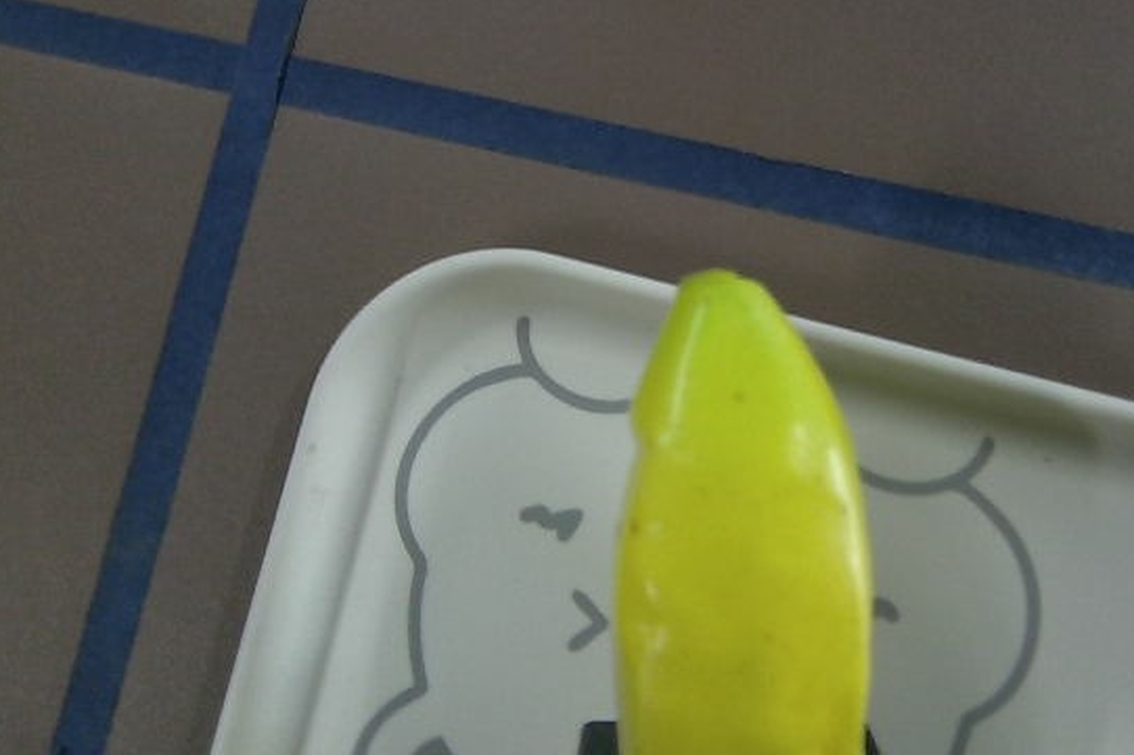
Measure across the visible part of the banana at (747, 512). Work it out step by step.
Actual size ≈ 3.1 cm
Edges: (626, 512), (863, 512)
Size in the image = 863 - 626 = 237 px
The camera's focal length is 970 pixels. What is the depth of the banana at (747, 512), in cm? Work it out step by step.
Distance from the camera = focal length × actual size / size in the image = 970 × 3.1 / 237 = 12.7 cm
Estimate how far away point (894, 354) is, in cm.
16.5
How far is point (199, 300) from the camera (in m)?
0.183
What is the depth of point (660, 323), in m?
0.171
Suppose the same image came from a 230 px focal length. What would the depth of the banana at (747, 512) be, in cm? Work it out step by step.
Distance from the camera = focal length × actual size / size in the image = 230 × 3.1 / 237 = 3.0 cm
